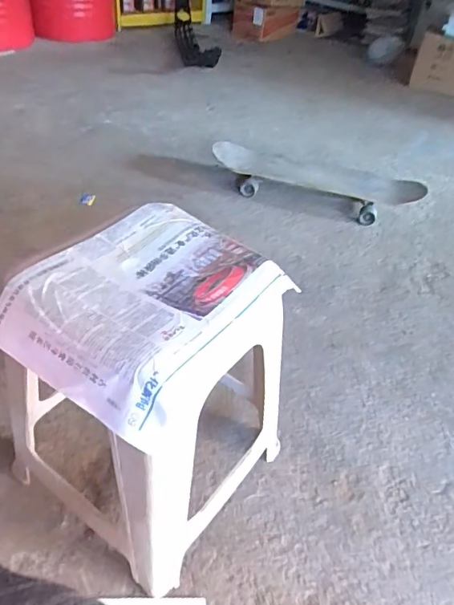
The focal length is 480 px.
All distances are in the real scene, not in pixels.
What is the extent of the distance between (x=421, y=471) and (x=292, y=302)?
1.629ft

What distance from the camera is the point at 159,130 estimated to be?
1929mm

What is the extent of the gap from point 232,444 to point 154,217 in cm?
48.4

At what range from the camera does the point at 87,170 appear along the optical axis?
66.95 inches

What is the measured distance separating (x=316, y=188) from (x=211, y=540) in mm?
1132

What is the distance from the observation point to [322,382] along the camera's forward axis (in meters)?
1.051

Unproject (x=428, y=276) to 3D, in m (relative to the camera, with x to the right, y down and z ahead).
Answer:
(0.561, -0.072, 1.321)

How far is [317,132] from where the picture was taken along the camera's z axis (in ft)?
5.611

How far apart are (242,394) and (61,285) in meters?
0.523

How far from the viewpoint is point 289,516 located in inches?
32.81

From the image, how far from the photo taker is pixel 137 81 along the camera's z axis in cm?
211.3

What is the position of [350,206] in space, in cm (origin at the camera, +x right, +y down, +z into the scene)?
(39.5, -30.6, 151.6)

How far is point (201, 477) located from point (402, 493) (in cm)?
36.8

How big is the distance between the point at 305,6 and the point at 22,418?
2.422 metres

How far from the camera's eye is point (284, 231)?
1469 mm

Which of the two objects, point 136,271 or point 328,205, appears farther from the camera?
point 328,205

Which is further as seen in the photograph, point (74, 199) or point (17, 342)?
point (74, 199)

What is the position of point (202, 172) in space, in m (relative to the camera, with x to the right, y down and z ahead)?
(-0.086, -0.458, 1.670)

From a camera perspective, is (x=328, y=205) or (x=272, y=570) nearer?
(x=272, y=570)

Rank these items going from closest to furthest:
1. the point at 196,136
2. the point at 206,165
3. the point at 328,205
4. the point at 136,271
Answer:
the point at 136,271, the point at 328,205, the point at 206,165, the point at 196,136

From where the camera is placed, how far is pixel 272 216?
150.8 cm

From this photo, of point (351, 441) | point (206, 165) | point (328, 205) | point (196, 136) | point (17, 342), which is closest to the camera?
point (17, 342)

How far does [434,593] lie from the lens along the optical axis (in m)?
0.751
